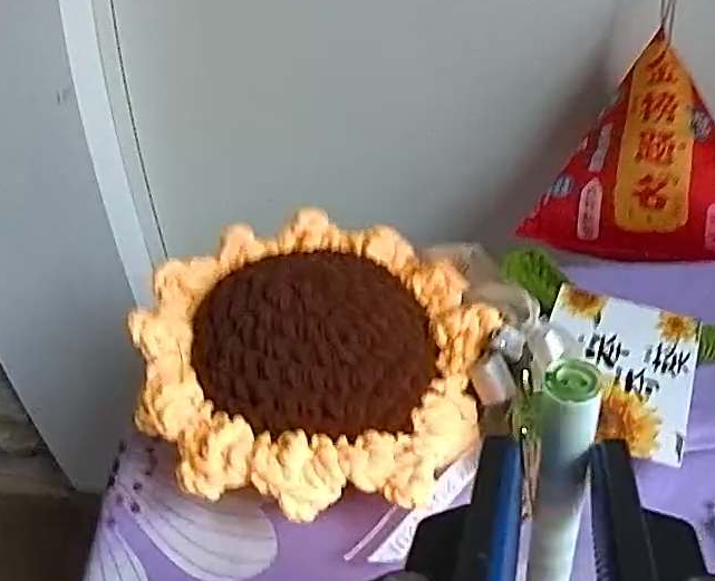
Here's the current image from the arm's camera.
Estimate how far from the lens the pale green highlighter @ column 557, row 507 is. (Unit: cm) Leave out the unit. 11.6
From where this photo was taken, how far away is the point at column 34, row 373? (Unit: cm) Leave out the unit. 78.7
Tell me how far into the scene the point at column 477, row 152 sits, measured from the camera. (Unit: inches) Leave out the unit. 25.5
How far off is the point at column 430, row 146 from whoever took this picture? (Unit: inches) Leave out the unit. 25.6
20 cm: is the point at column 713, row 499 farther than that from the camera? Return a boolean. True
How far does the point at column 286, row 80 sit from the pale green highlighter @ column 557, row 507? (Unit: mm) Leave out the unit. 564
